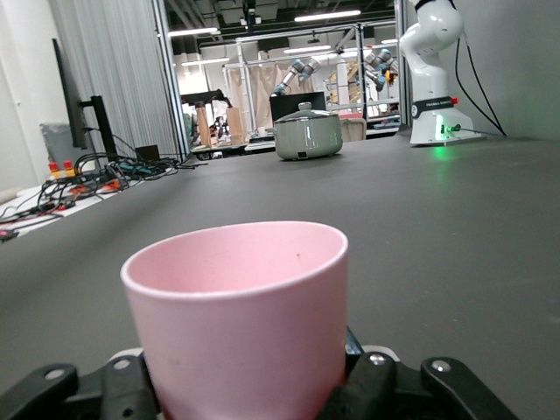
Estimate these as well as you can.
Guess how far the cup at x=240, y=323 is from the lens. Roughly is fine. about 8 cm
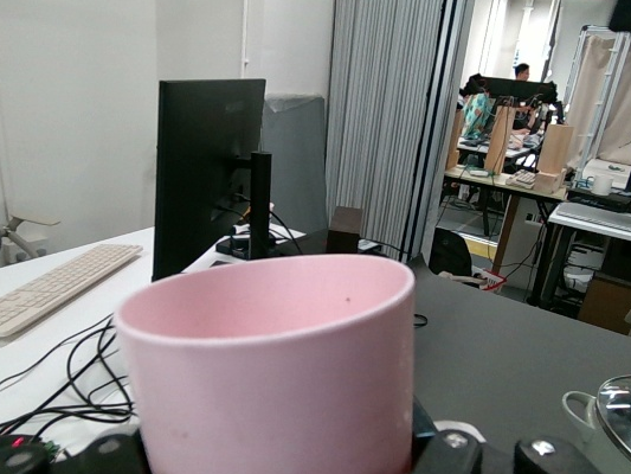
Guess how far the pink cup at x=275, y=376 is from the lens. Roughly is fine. about 8 cm
